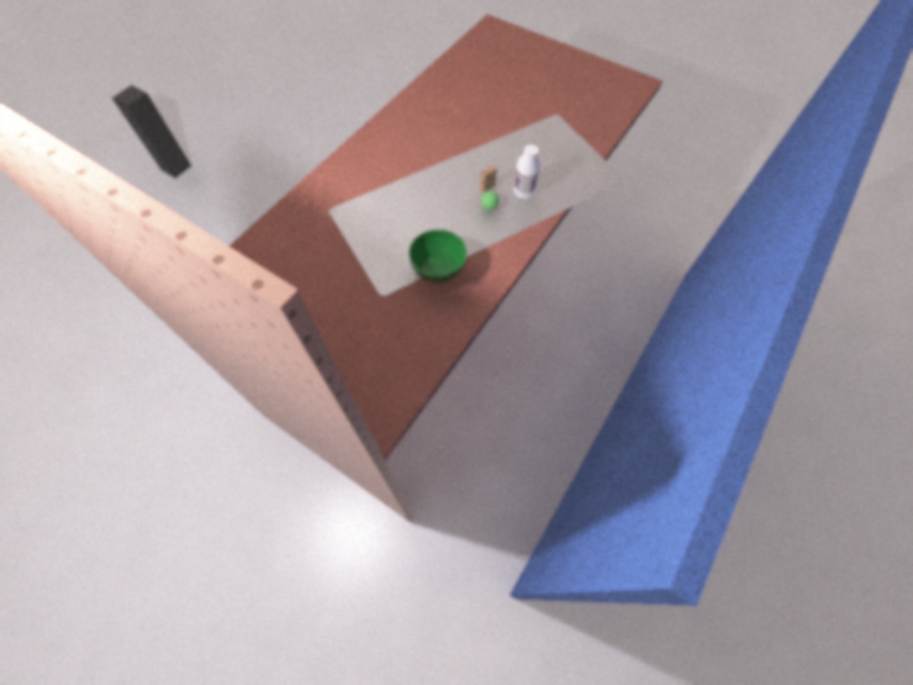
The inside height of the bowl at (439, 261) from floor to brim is 6 centimeters.
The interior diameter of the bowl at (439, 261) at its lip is 12 centimeters.
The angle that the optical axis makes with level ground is 62°.
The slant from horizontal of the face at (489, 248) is 1°.
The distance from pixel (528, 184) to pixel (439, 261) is 28 centimeters.
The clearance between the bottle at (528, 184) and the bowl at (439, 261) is 23 centimeters.
